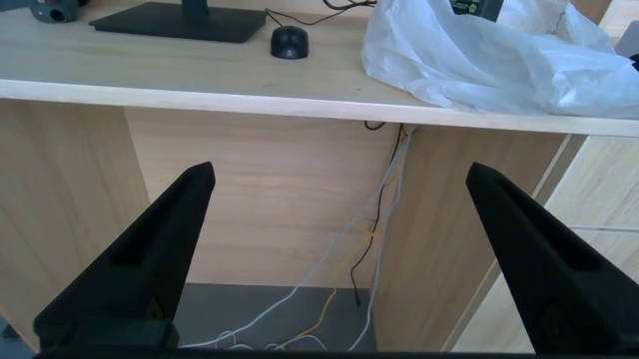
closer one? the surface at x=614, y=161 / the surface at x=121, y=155 The surface at x=614, y=161.
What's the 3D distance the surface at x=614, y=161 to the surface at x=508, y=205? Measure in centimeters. ~39.7 cm.
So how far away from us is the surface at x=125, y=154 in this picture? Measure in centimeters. ~82.5 cm.
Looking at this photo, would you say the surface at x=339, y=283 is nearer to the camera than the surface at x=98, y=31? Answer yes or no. No.
